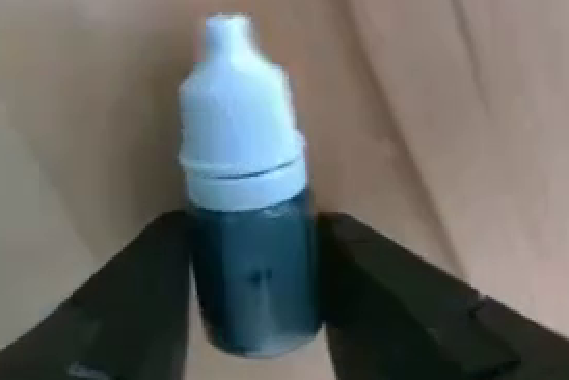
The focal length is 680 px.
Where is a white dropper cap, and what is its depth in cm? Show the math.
Position in the image: (239, 156)
Opposite edges: (208, 19), (255, 208)
Size in the image = √((255 − 208)² + (208 − 19)²) = 195 px
Actual size ≈ 2.7 cm
Depth = focal length × actual size ÷ size in the image = 680 × 2.7 ÷ 195 = 9.4 cm
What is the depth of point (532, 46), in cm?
9.9
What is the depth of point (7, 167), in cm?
10.9
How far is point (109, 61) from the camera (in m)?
0.103
